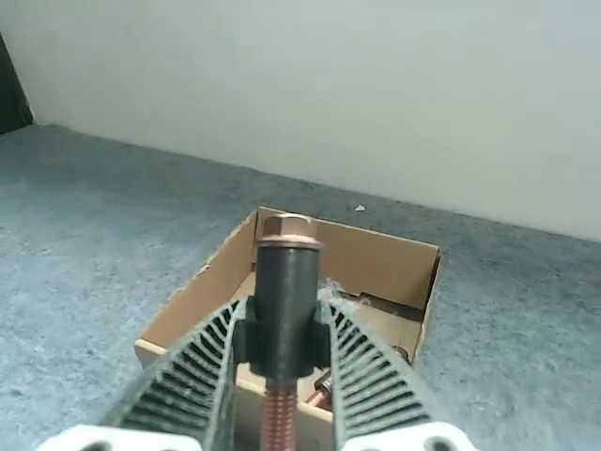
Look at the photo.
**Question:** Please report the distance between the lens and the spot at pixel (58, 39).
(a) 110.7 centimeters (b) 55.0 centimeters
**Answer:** (b)

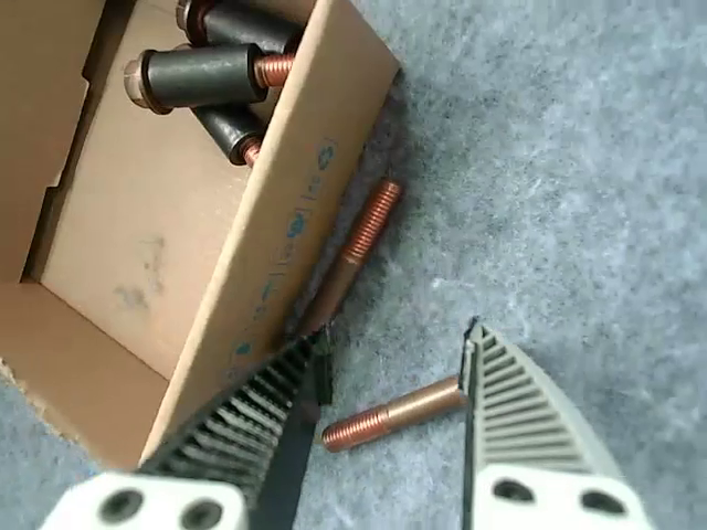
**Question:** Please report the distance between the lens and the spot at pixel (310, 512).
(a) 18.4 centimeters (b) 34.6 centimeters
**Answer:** (a)

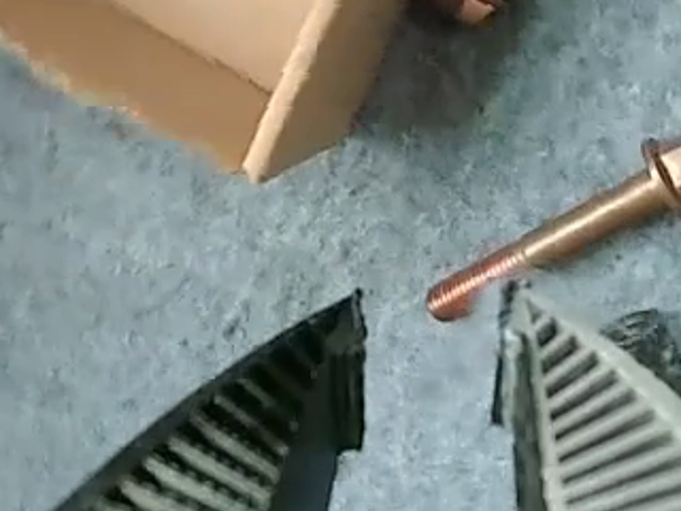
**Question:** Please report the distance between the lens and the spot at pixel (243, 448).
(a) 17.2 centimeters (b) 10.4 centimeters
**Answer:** (b)

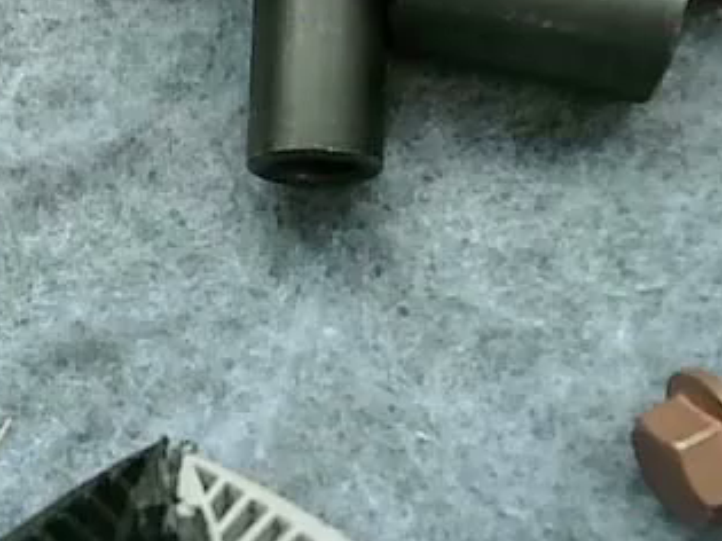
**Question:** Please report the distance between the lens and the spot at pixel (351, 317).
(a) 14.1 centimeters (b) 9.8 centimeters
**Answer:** (a)

